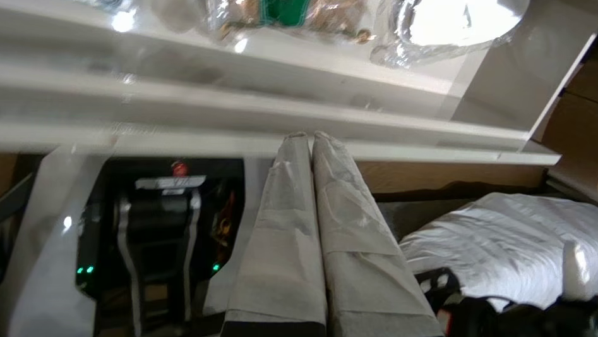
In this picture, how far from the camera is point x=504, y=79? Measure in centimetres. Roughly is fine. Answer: 78 cm.
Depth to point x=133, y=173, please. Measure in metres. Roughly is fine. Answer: 0.71 m.
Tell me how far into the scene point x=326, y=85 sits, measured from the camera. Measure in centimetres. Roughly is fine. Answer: 65 cm.
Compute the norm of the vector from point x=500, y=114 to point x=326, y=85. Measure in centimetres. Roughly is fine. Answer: 36 cm.
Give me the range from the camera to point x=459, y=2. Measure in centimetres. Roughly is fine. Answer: 64 cm.
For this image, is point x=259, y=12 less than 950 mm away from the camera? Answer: Yes.
